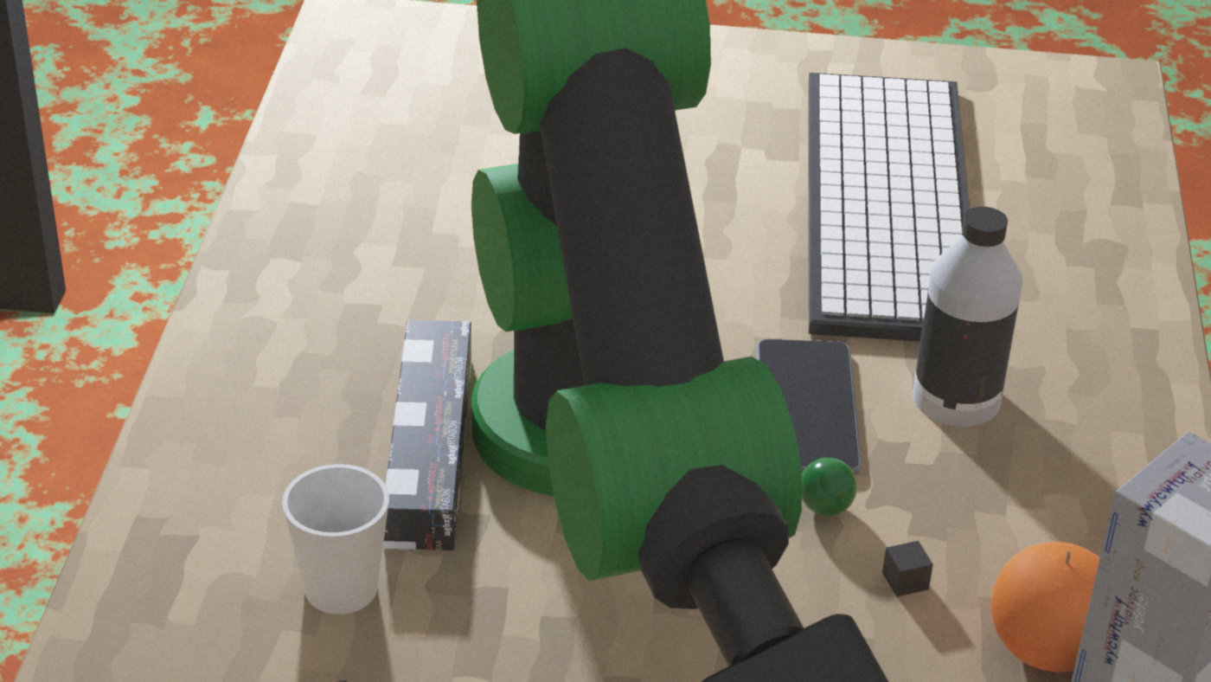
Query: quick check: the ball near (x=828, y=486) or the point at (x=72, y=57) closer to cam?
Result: The ball near (x=828, y=486).
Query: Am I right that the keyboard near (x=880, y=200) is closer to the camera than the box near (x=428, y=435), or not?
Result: No.
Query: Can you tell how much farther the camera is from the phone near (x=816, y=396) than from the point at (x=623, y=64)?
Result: 0.30 m.
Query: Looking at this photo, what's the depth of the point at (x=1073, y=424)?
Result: 1.63 m.
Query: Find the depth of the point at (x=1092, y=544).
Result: 1.53 m.
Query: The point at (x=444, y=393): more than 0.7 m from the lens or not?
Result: Yes.
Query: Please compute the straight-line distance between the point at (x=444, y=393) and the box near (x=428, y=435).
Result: 0.05 m.
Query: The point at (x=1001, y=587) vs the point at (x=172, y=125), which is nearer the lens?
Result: The point at (x=1001, y=587).
